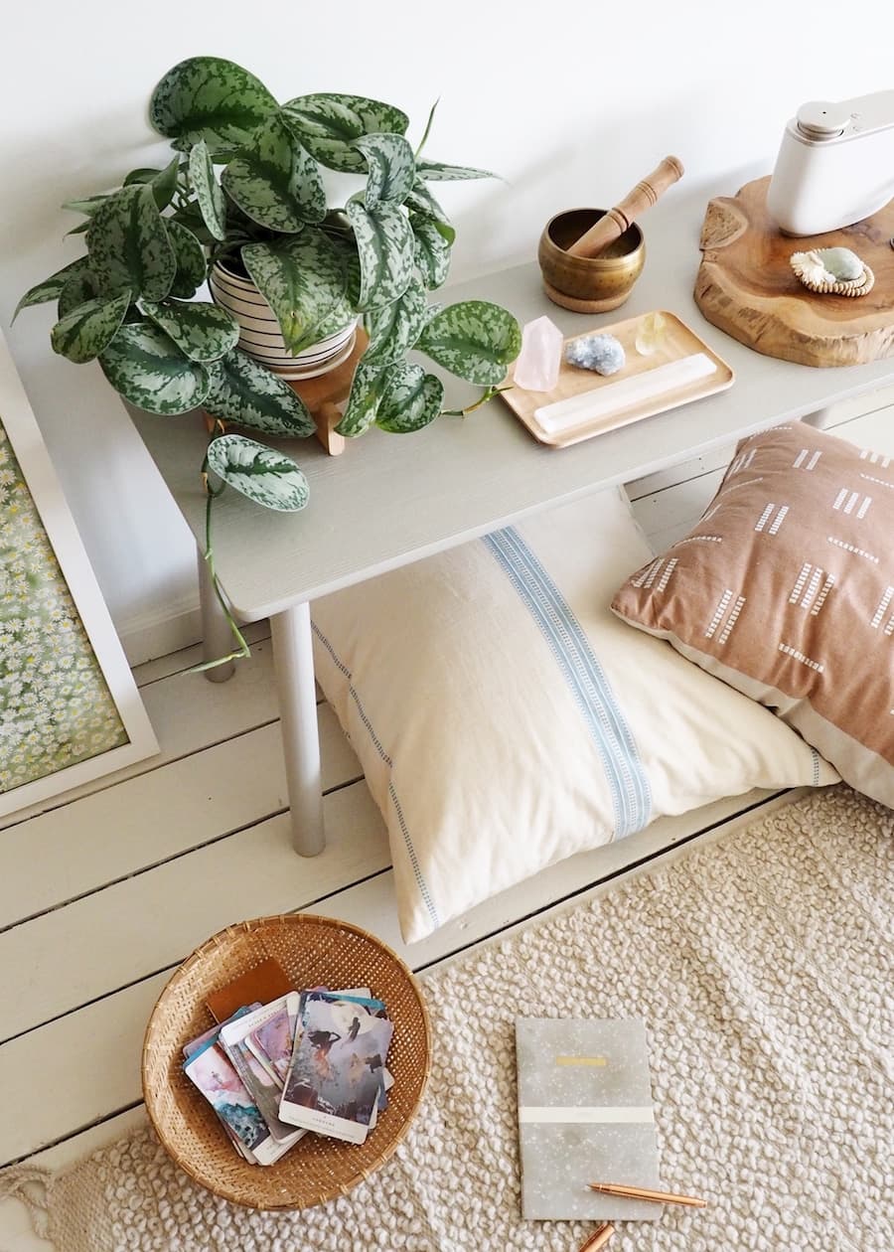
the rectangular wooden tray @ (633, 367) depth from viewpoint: 5.4 feet.
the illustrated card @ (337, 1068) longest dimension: 0.4 feet.
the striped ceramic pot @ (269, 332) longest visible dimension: 0.4 feet.
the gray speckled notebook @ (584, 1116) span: 0.7 feet.
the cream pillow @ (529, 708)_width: 1.8 feet.
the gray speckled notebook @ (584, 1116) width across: 0.4 feet.
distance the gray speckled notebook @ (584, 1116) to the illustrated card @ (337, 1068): 0.8 feet.
